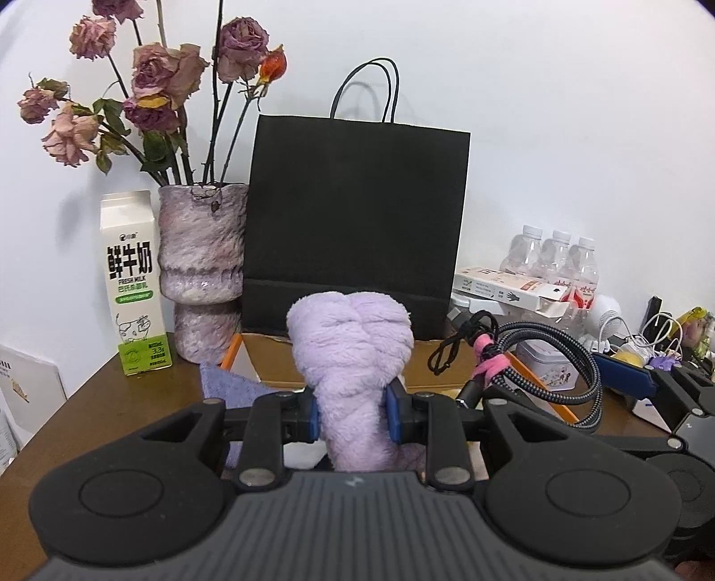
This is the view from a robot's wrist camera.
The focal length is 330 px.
Does the purple plush at (352, 352) lie beyond 20 cm of the camera? True or false? -> False
Which one is less deep in the scene, the spot at (318, 275) or the spot at (300, 406)? Answer in a sentence. -> That would be the spot at (300, 406).
Range to the spot at (275, 118) in cm? Round it. Answer in a sentence. -> I'd estimate 34 cm.
